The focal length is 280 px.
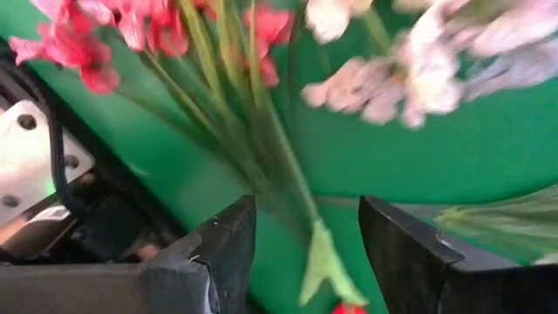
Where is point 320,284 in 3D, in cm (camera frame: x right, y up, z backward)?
(3.4, -11.1, -25.0)

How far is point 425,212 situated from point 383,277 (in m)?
0.159

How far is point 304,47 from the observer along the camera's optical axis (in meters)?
0.171

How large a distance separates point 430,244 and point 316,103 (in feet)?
0.435

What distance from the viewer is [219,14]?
15.7cm

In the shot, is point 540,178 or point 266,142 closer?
point 266,142

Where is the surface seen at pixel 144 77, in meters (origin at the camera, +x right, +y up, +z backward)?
(-0.084, 0.051, -0.172)

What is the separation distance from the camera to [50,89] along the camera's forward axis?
0.173 meters

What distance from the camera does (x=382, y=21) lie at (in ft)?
0.546

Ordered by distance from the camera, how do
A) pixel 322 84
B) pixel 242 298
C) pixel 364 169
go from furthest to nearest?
pixel 364 169 → pixel 322 84 → pixel 242 298

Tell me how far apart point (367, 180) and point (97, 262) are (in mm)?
181

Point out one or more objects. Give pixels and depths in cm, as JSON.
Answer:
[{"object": "green stem", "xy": [324, 261], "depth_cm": 22.8}]

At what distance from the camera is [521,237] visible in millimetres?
221

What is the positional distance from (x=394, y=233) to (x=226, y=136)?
137 millimetres

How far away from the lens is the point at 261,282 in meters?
0.249

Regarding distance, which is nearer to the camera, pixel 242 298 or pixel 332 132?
pixel 242 298

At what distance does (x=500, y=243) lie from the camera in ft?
0.743

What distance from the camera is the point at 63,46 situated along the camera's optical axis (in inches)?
5.93
